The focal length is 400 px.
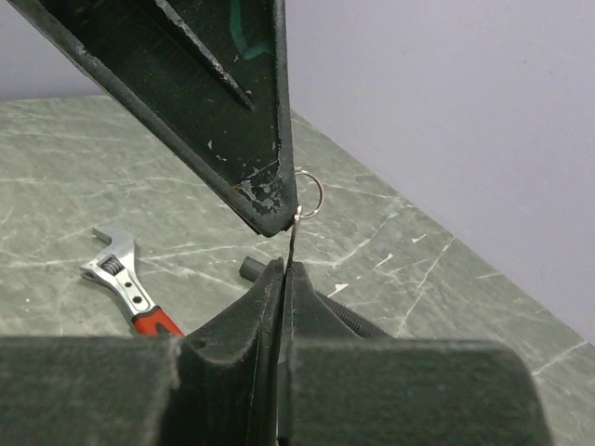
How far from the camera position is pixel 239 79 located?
109 millimetres

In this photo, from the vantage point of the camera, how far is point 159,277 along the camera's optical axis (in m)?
0.435

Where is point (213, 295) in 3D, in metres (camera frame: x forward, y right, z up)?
(0.440, -0.091, -0.079)

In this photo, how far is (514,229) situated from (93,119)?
67.1 cm

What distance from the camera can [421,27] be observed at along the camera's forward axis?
2.110 feet

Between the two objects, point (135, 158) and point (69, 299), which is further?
point (135, 158)

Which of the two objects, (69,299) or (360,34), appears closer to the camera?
(69,299)

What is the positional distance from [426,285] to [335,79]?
17.31 inches

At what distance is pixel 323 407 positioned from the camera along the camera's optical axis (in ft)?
0.098

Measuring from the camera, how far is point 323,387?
31 mm

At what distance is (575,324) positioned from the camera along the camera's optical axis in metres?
0.599

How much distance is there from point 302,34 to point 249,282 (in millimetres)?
565

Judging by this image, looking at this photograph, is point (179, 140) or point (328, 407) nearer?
point (328, 407)

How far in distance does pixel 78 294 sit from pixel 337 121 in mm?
576

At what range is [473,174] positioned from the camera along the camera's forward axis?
0.647 metres

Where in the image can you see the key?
(292,240)

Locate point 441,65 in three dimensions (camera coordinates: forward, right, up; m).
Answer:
(0.637, 0.229, 0.251)

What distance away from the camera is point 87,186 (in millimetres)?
503
